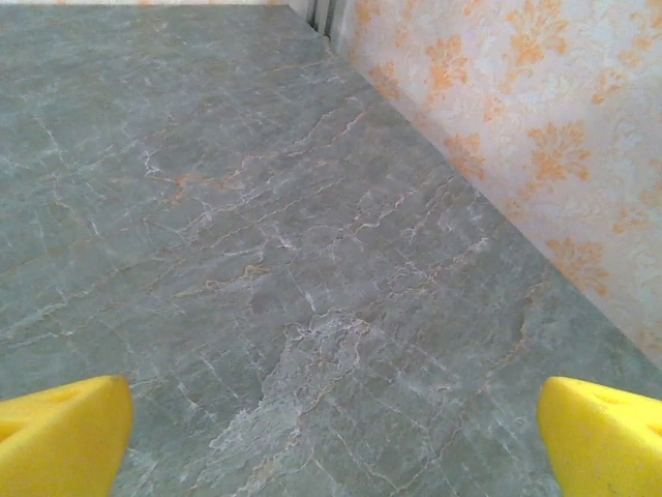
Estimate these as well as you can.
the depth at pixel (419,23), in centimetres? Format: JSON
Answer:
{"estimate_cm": 40}
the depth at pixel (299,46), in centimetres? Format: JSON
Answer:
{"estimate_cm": 42}
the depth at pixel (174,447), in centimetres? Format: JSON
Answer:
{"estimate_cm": 16}
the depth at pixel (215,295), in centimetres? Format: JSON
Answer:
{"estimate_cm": 21}
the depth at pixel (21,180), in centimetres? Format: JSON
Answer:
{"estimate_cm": 23}
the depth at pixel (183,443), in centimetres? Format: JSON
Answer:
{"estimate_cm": 17}
